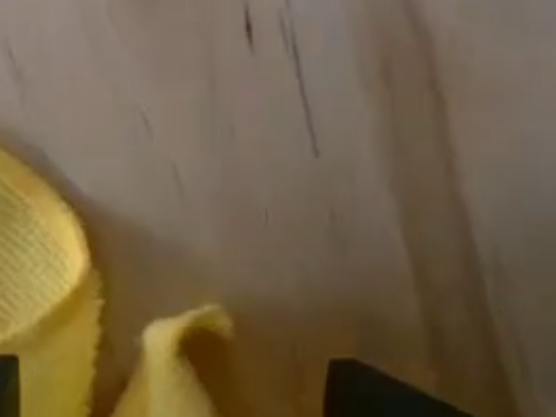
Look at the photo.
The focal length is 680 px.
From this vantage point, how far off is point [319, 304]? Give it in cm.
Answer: ~11.6 cm
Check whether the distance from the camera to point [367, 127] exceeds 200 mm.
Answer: Nope
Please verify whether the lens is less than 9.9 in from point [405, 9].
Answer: Yep
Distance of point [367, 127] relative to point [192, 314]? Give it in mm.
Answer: ~42 mm
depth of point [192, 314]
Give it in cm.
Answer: ~11.8 cm
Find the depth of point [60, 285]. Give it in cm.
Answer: ~11.8 cm
